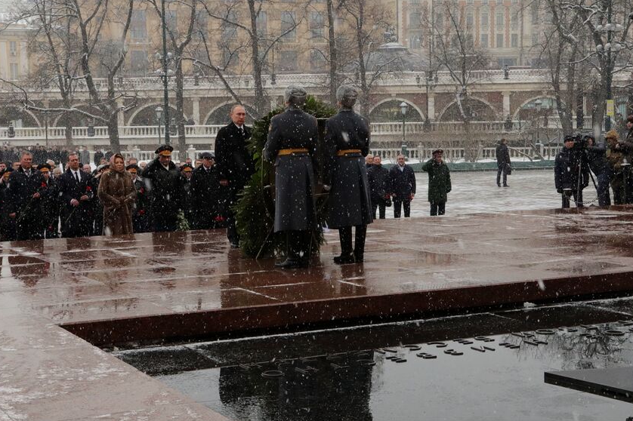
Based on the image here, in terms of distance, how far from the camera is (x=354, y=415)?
477 cm

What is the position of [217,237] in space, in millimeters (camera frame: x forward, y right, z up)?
(12045, -1155, -312)

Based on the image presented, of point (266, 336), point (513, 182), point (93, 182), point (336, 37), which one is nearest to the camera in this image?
point (266, 336)

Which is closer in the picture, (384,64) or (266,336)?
(266,336)

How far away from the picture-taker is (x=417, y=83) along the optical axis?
63358 millimetres

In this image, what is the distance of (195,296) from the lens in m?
7.36

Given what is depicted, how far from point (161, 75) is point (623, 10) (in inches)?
866

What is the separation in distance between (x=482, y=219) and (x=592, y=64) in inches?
1310

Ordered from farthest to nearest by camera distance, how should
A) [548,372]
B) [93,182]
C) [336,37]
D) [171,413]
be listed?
[336,37] → [93,182] → [548,372] → [171,413]

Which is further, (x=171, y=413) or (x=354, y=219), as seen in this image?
(x=354, y=219)

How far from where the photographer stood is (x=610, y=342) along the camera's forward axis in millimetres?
6343

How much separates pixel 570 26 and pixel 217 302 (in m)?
40.5

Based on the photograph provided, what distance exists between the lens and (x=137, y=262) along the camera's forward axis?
963cm

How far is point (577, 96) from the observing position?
157 feet

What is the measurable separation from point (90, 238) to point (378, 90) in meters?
49.4

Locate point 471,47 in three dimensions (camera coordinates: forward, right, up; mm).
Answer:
(65285, 9718, 10192)

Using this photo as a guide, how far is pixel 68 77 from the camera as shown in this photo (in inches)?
1914

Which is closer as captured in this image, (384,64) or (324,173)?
(324,173)

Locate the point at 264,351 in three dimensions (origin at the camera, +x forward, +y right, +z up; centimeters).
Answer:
(631, -32, -86)

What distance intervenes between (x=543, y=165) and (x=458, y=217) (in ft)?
101

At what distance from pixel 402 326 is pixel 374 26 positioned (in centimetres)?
5302

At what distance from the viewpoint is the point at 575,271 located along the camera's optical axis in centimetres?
824

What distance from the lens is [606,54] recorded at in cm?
3657
